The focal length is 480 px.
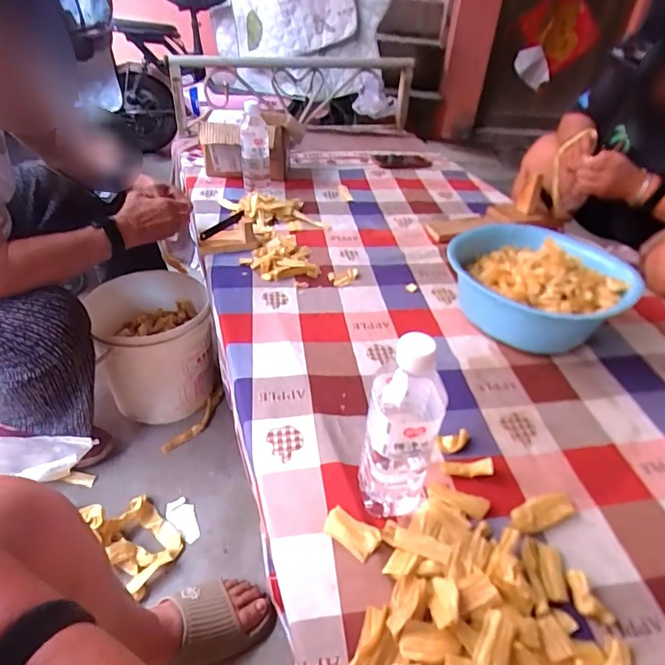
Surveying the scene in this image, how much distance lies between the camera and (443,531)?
0.480 m

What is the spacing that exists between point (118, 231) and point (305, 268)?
0.318 m

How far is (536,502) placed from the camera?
49.5 centimetres

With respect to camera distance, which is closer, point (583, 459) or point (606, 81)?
point (583, 459)

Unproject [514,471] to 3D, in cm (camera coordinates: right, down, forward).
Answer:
(21.1, 16.1, 55.9)

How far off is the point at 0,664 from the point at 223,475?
0.721 meters

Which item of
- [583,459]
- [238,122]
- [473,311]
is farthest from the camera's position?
[238,122]

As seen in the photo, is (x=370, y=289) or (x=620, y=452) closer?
(x=620, y=452)

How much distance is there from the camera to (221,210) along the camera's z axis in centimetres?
105.3

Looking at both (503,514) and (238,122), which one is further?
(238,122)

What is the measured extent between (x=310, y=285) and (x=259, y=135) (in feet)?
1.348

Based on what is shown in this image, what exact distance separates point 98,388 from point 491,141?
1.986 metres

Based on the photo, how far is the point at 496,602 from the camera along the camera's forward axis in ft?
1.368

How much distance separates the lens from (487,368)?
0.681 meters

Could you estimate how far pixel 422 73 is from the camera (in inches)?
82.00

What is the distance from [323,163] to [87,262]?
0.732m

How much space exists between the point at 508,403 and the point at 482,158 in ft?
5.904

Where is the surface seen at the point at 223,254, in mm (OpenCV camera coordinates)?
(-205, -147, 907)

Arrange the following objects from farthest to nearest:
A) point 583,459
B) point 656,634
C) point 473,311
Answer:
1. point 473,311
2. point 583,459
3. point 656,634

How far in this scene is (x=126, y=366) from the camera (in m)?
0.956

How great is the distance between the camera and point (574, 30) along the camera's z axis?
2.059 m

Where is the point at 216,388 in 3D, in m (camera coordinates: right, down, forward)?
(-0.263, 0.127, 1.086)

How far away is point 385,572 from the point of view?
17.46 inches
